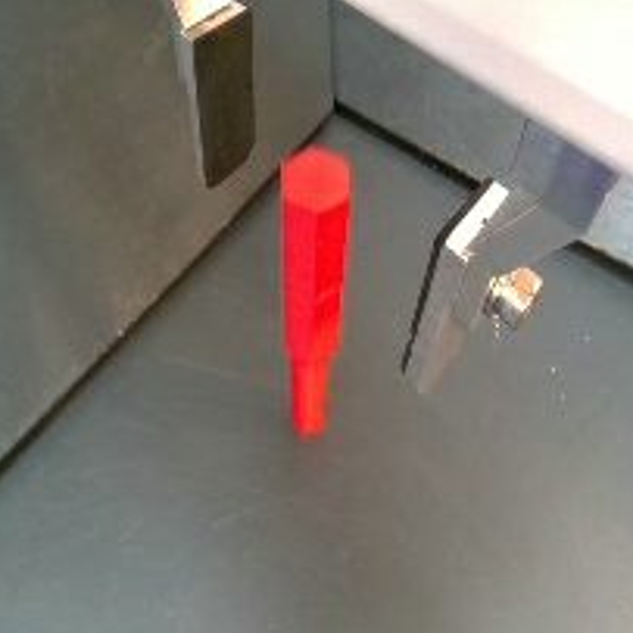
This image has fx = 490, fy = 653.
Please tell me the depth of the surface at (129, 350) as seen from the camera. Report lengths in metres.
Around 0.234 metres

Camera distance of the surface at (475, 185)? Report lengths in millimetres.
Around 299 millimetres

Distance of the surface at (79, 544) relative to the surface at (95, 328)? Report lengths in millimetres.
Around 73 millimetres

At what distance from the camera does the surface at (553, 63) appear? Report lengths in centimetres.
Around 6.7 centimetres

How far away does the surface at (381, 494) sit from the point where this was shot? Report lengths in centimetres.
Around 20.4 centimetres

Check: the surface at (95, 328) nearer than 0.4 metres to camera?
Yes

